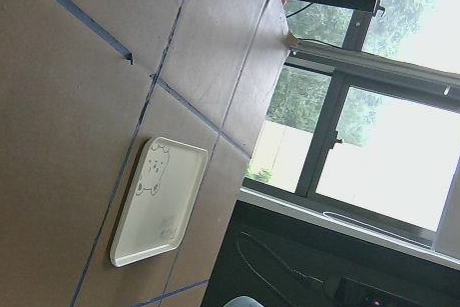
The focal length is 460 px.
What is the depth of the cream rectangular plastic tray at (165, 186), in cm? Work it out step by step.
Actual size ≈ 22.4 cm
Opposite edges: (141, 259), (179, 142)
Apparent size = √((179 - 141)² + (259 - 142)²) = 123 px
Depth = focal length · actual size / apparent size = 460 · 22.4 / 123 = 83.8 cm
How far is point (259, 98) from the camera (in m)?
1.335
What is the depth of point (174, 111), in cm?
80.1
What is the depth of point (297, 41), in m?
1.470
